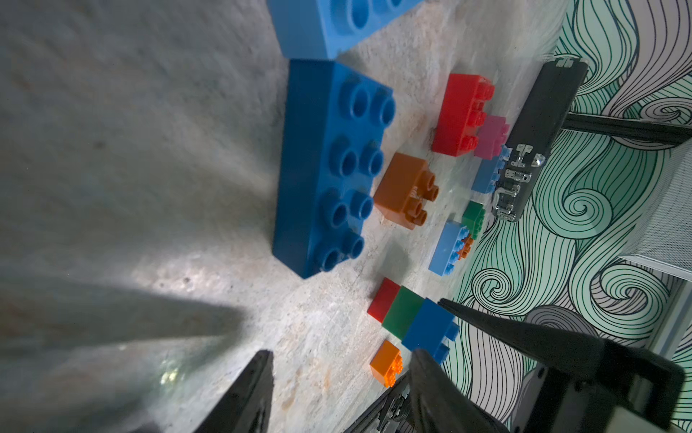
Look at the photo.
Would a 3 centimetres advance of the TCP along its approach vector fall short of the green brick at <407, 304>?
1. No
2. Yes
2.
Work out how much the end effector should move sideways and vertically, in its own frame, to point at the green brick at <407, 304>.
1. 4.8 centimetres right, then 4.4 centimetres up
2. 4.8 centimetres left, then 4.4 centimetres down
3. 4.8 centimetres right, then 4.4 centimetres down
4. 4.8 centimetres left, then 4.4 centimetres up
3.
